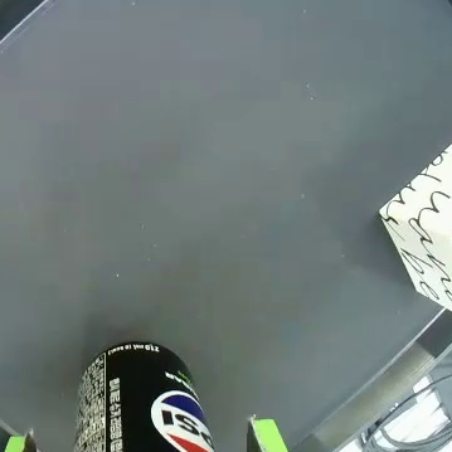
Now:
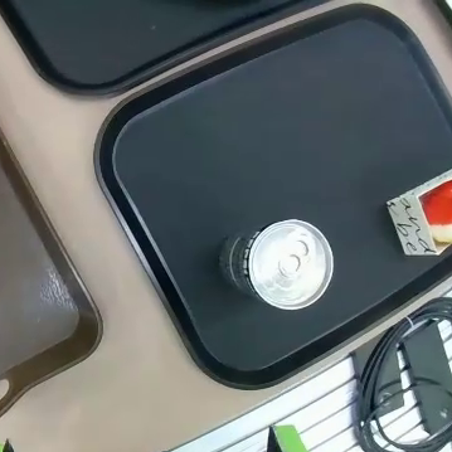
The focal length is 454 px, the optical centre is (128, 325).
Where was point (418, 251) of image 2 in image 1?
[443, 303]
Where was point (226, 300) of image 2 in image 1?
hidden
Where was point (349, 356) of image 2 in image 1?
hidden
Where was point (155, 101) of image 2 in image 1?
out of view
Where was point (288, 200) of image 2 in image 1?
[188, 265]
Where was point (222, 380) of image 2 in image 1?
out of view
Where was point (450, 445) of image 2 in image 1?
out of view
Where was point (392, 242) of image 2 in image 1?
[393, 278]
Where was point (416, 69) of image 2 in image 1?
out of view
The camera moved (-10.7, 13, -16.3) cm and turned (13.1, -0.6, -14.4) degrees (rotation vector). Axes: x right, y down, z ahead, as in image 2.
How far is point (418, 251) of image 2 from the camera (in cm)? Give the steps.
Match in image 1: (443, 303)
Lens distortion: too large to triangulate
Depth by eye: about 33.4 cm
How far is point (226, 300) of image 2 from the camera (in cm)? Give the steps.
Match in image 1: hidden, so can't triangulate
Depth by eye: about 37.1 cm
